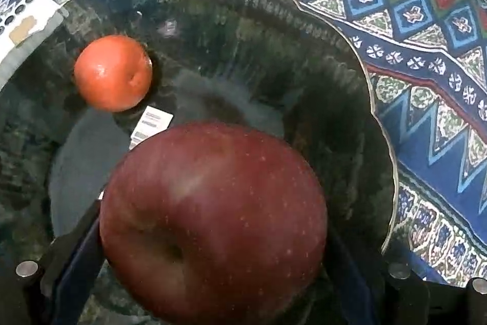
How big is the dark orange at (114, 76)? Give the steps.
Real size: about 4.6 cm
Edge pixels: (101, 37), (126, 110)
Apparent size = sqrt((126 - 101)^2 + (110 - 37)^2) = 77 px
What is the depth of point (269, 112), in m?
0.162
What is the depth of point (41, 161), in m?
0.200
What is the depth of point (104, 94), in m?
0.175
